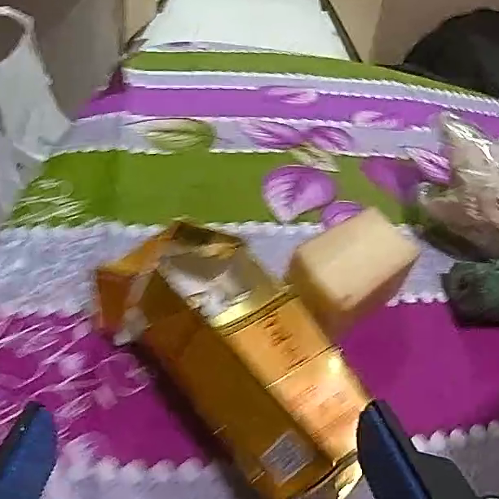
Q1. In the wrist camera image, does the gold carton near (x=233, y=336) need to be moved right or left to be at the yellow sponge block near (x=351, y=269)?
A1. Right.

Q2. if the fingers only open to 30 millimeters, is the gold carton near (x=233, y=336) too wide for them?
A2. Yes.

